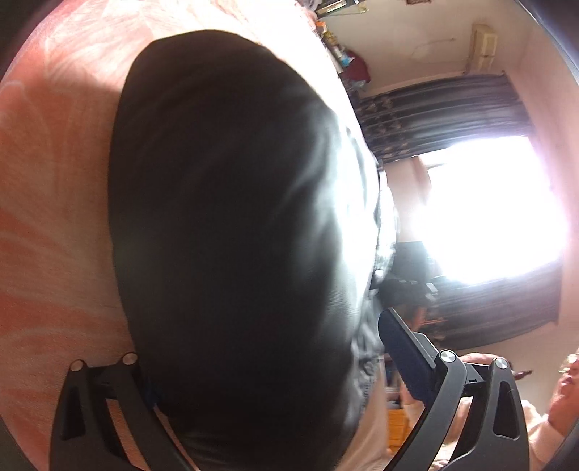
**What depth does the camera see the surface at (151, 271) at? Answer in a sentence.**
It's roughly 0.08 meters from the lens.

**How much distance separates the camera from the surface at (446, 100)? Answer in a sentence.**
It's about 1.60 meters away.

**Looking at this photo, what's the depth of the surface at (108, 321)? Tell me briefly.**
Looks like 0.07 meters.

**Now find how far the surface at (373, 116) is from the surface at (459, 340). Answer in a sentence.**
I'd say 2.89 meters.

**Find the distance between the surface at (472, 261) and the camera. Tell me briefly.**
1.87 meters, roughly.

**If I'm looking through this camera, how far away is the surface at (471, 298)? Tell me briefly.**
Around 1.92 meters.

